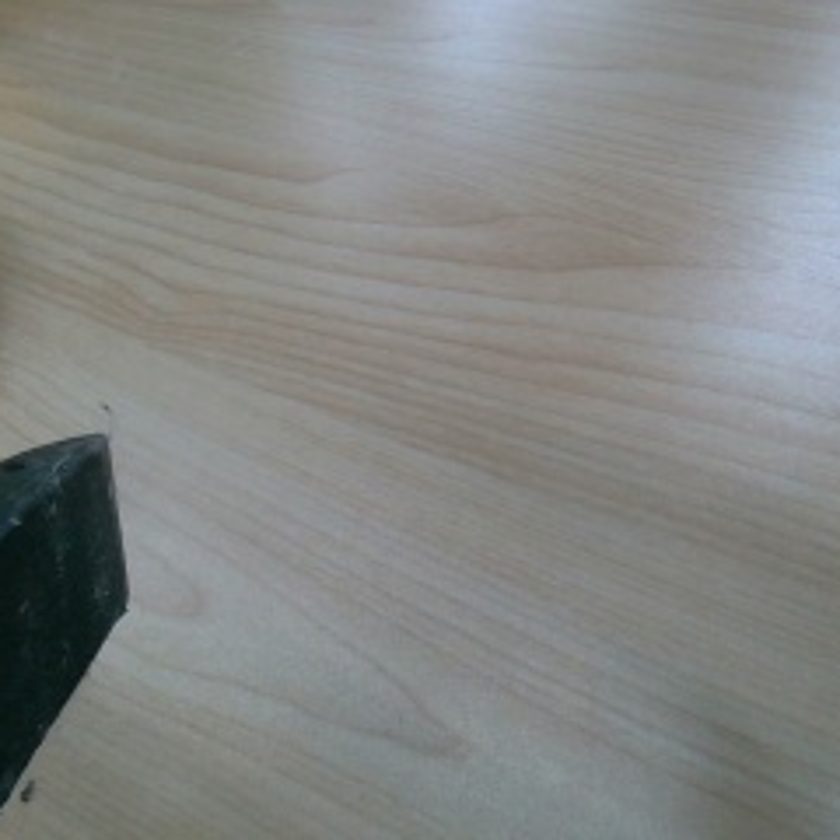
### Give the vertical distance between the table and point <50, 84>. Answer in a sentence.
Its height is 0 mm.

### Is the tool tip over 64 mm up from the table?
nope

